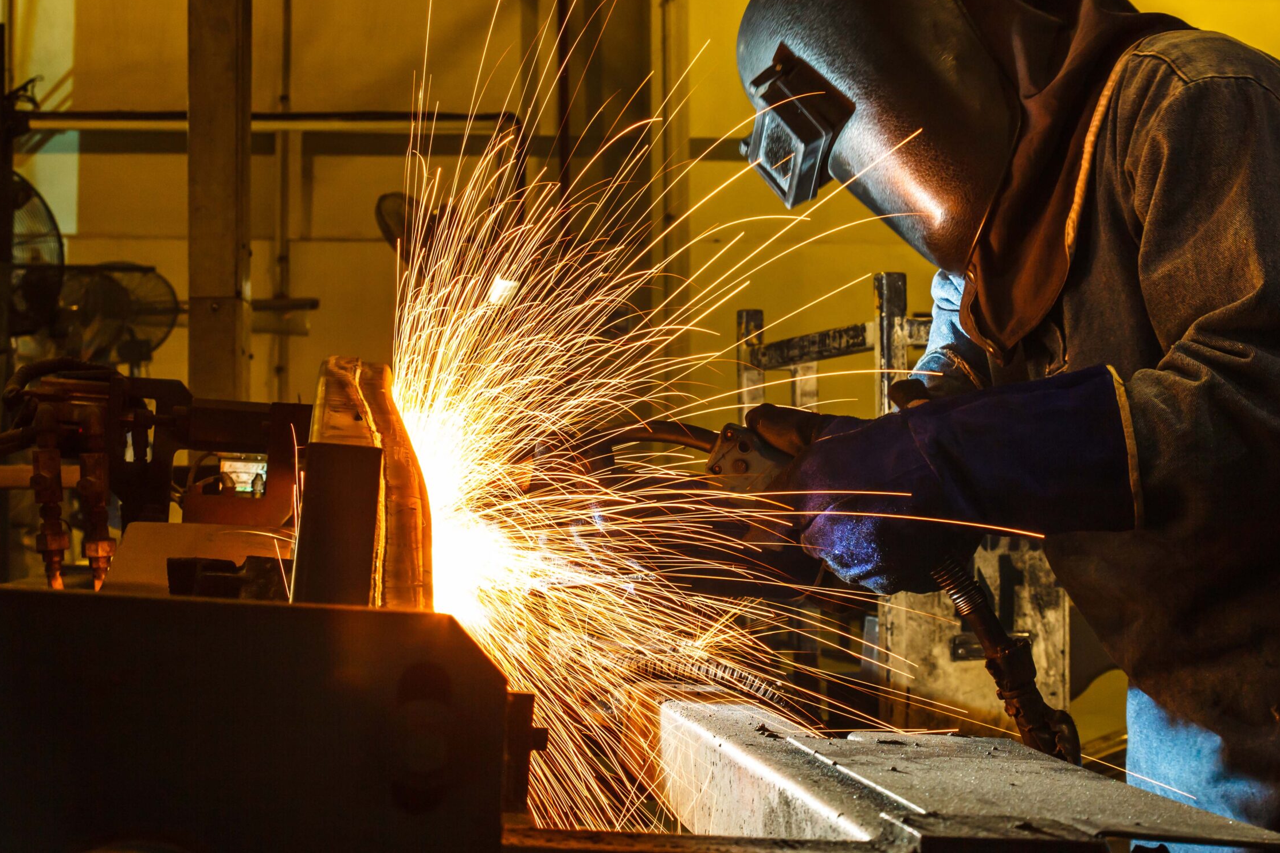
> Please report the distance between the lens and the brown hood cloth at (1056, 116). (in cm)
130.0 cm.
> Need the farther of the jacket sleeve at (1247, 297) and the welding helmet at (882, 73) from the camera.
The welding helmet.
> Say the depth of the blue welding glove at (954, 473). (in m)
1.148 m.
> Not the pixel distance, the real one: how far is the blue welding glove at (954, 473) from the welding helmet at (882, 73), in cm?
47.2 cm.
